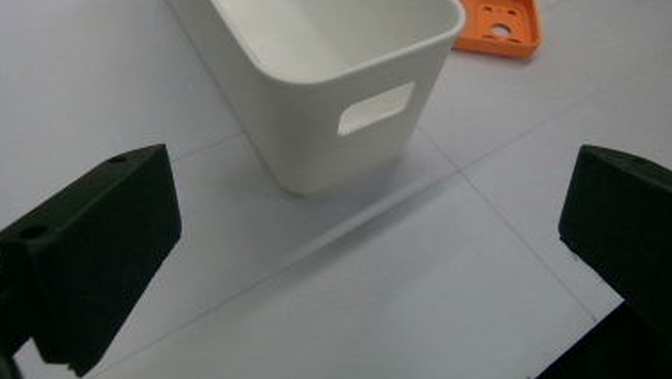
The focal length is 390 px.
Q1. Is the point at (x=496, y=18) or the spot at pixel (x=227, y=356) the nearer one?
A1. the spot at pixel (x=227, y=356)

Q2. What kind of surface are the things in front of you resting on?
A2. A flat, whitish surface with thin lines

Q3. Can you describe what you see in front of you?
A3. A white plastic bin with rounded corners and a slot-shaped handle hole stands on a pale surface marked with thin lines. Behind it, an orange object with holes in it is partly in view at the top edge. Two dark gripper fingers reach in from the left and right sides.

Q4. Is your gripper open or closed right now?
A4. Open

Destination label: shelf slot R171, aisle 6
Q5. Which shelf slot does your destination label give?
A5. R171

